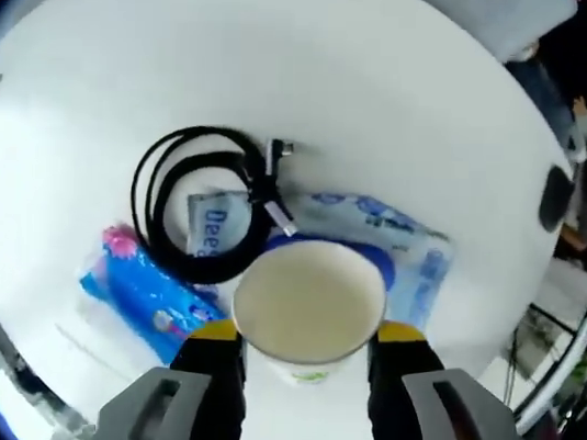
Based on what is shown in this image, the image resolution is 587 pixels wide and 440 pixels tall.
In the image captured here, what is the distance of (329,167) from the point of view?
164mm

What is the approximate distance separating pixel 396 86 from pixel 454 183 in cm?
9.9

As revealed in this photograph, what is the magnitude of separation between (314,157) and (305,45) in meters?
0.091

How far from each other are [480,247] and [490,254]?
2.6 centimetres

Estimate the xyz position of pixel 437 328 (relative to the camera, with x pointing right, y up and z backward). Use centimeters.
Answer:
(16.1, -12.4, -20.5)

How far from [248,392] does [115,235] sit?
22.2cm

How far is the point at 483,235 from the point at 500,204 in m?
0.042

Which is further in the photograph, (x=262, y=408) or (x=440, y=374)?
(x=262, y=408)

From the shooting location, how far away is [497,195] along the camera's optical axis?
0.172 metres

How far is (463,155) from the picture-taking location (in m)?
0.163

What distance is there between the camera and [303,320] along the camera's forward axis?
8.6cm

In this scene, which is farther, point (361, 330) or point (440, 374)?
point (361, 330)

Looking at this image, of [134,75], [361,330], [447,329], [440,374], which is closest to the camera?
[440,374]

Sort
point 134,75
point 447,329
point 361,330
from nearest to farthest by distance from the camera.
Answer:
point 361,330, point 134,75, point 447,329

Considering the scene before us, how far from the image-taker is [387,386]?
0.195 ft

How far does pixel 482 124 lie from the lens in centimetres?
15.6

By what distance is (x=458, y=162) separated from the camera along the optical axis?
6.47 inches

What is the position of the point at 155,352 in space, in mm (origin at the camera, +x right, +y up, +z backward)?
(-114, -108, -142)

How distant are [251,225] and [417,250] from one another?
5.25 inches

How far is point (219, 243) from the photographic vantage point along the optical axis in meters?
0.158

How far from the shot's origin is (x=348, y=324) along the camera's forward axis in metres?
0.085

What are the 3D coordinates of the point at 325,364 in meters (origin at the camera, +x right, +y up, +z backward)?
(0.012, -0.056, -0.077)

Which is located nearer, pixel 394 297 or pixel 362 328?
pixel 362 328
